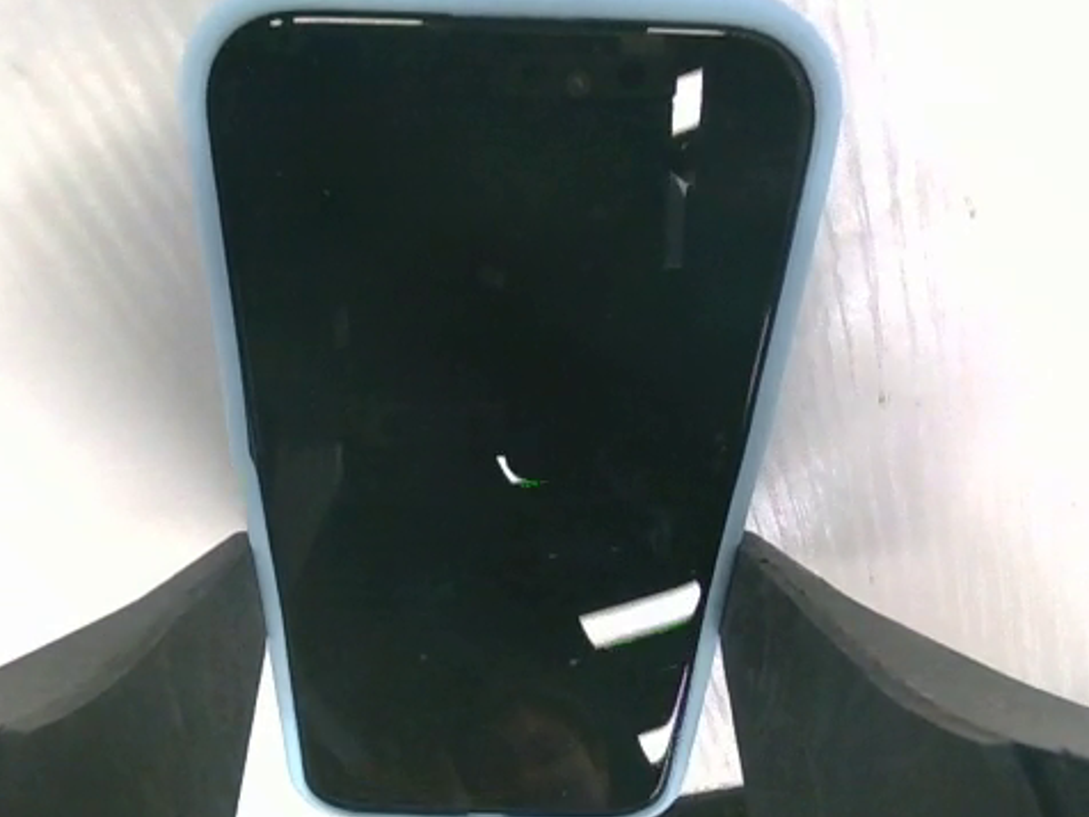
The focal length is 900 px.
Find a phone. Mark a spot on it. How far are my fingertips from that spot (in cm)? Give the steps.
Where the fingertips would meet: at (497, 550), depth ≈ 14.9 cm
Phone: at (511, 202), depth ≈ 10.6 cm
Ahead = object depth − fingertip depth = 10.6 − 14.9 = -4.3 cm
Right of the fingertips ≈ 0.2 cm
Down from the fingertips ≈ -4.6 cm
Straight-line distance = √(ahead² + right² + down²) = √((-4.3)² + 0.2² + (-4.6)²) = 6.3 cm
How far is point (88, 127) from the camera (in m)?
0.13
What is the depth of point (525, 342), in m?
0.12
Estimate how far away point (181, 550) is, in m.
0.16
